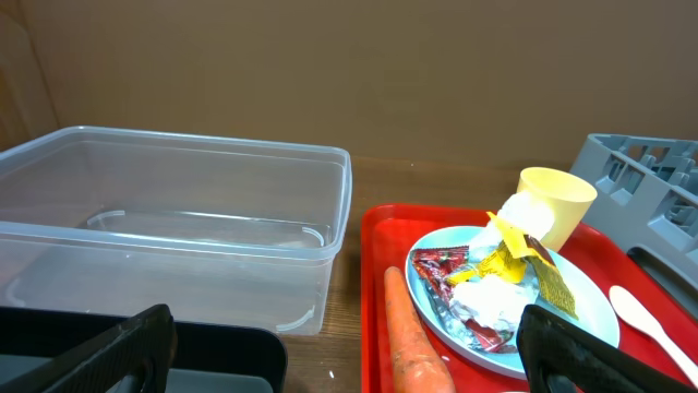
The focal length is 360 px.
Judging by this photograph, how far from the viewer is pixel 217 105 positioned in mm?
589

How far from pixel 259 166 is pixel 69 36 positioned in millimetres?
427

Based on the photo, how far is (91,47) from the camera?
55.1cm

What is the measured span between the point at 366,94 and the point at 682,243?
43.4 cm

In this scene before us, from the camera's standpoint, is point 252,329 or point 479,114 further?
point 479,114

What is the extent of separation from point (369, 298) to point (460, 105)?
1.285 ft

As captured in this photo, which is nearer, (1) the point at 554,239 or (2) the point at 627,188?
(1) the point at 554,239

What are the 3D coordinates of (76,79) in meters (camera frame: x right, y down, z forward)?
(-0.449, -0.195, 0.576)

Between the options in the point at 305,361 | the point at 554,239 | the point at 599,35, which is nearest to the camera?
the point at 305,361

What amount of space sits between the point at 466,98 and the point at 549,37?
14.5 cm

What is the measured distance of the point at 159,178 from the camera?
40.9cm

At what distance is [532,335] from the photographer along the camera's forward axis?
8.8 centimetres

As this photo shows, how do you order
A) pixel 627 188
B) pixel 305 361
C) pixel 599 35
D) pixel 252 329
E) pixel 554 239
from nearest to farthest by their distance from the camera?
pixel 252 329, pixel 305 361, pixel 554 239, pixel 627 188, pixel 599 35

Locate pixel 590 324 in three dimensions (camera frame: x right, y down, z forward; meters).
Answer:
(0.211, 0.111, 0.307)

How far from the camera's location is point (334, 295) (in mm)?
332

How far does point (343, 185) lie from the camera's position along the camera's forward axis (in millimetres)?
345

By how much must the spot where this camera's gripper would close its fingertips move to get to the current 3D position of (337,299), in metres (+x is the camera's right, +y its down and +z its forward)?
(-0.010, 0.061, 0.233)

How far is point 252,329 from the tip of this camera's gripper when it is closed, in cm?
16.5

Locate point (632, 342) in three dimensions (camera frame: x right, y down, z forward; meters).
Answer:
(0.245, 0.125, 0.304)

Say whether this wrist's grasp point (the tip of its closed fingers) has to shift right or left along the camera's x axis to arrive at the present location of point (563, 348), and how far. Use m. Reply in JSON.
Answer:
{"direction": "right", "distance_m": 0.047}

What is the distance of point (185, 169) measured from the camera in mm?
402

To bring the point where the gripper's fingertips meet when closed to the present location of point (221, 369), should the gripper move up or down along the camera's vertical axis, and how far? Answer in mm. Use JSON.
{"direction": "down", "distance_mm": 90}

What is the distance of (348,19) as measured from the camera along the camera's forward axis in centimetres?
52.5

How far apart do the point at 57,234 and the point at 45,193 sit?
186 millimetres

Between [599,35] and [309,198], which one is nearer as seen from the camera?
[309,198]

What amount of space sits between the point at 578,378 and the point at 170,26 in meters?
0.635

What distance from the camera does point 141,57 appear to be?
55.6cm
